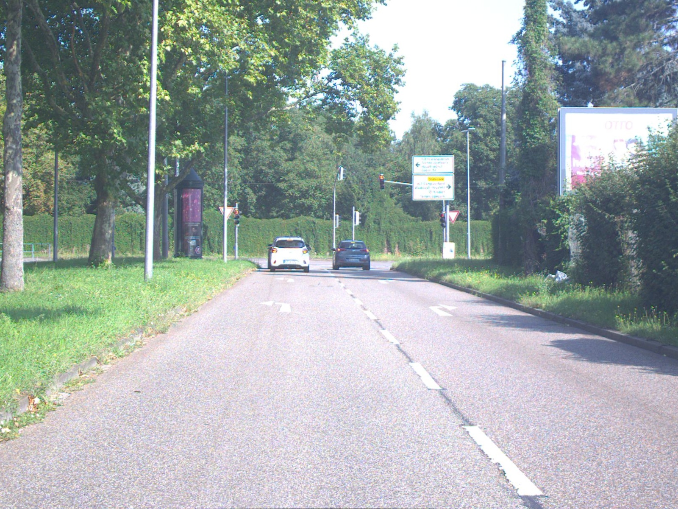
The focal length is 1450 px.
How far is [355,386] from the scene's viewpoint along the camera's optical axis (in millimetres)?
14558

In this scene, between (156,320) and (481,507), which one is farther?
(156,320)

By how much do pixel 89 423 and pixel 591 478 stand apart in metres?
4.11

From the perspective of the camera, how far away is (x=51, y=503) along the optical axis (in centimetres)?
832

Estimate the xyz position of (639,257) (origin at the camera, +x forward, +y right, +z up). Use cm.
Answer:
(2726, 563, -6)

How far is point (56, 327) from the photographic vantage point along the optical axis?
1691 centimetres

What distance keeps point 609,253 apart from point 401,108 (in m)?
36.9

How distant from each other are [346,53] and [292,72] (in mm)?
10388

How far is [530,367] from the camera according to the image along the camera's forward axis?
56.0ft

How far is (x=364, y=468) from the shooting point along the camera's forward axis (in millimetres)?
9605

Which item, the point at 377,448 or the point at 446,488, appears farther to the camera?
the point at 377,448

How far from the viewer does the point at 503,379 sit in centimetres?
1566

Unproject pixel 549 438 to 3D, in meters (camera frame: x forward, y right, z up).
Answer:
(11.23, 1.63, -1.41)

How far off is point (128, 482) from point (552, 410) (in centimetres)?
515

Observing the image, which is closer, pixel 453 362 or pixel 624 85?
pixel 453 362

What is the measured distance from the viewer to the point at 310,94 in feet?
224

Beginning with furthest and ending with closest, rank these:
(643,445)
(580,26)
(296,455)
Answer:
(580,26) → (643,445) → (296,455)

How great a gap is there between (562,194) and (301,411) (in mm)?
36360

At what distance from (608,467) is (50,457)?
149 inches

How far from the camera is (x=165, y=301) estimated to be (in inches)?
936

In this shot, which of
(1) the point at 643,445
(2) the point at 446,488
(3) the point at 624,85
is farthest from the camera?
(3) the point at 624,85

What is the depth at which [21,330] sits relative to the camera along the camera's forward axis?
15403 millimetres

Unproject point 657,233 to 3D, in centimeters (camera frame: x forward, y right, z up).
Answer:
(2540, 556, 37)
